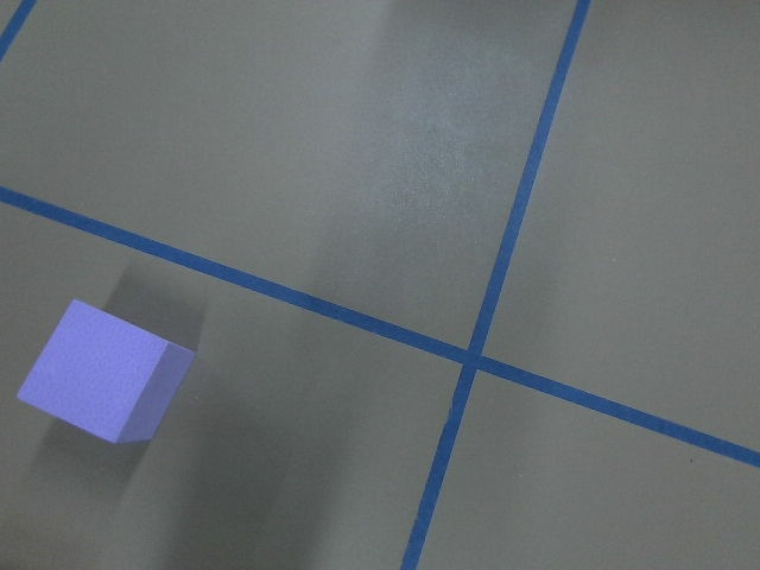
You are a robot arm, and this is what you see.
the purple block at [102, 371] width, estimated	3.1 inches.
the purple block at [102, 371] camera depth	12.0 inches.
